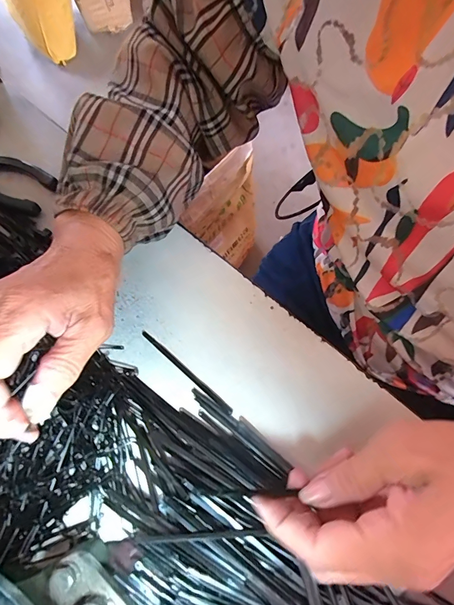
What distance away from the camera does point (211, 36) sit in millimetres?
245

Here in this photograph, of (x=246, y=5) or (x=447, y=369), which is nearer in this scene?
(x=246, y=5)

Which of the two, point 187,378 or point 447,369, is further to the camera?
point 447,369

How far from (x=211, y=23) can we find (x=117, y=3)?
183.6 cm

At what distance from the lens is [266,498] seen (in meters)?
0.20

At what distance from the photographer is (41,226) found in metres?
0.35

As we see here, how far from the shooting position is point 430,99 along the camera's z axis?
187 millimetres

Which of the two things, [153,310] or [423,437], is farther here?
[153,310]

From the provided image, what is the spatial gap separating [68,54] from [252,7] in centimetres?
188.6

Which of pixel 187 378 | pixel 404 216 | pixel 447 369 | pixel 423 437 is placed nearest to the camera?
pixel 423 437

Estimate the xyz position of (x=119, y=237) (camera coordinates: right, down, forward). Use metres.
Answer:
(-0.075, -0.045, 0.250)

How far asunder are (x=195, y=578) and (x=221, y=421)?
3.84 inches

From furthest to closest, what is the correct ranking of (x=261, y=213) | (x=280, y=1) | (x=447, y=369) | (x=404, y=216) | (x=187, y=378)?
(x=261, y=213) → (x=447, y=369) → (x=187, y=378) → (x=404, y=216) → (x=280, y=1)

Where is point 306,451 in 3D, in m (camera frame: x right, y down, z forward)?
(0.058, 0.108, 0.259)

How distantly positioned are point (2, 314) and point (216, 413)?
0.16 m

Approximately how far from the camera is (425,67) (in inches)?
7.13

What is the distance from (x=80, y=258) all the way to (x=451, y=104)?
0.725 ft

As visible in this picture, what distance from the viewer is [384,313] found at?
320 millimetres

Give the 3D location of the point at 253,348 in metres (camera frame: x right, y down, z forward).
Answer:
(0.022, 0.037, 0.291)

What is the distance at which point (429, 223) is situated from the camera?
0.780 feet

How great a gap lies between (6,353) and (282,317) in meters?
0.20

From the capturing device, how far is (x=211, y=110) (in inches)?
11.72

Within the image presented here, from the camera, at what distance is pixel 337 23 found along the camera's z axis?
0.642ft
